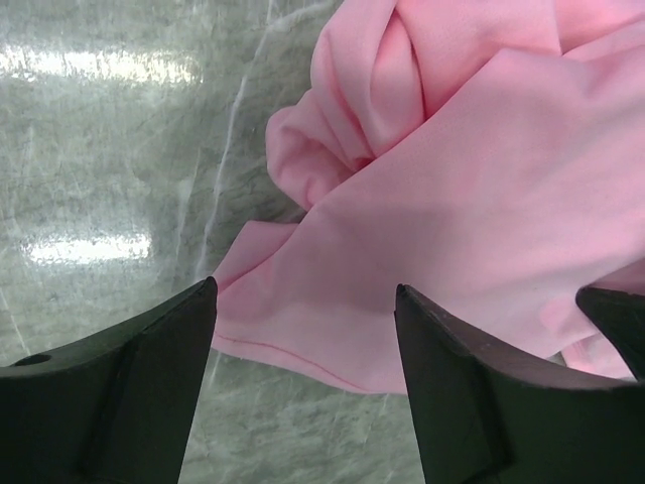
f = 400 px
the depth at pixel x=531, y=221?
16.6 cm
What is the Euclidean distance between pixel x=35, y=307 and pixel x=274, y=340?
10.6 cm
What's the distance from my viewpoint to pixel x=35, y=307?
17.0 cm
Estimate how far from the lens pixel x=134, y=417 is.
8.6 cm
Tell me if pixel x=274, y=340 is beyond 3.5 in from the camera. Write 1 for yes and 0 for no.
1
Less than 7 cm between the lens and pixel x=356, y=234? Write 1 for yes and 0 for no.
0
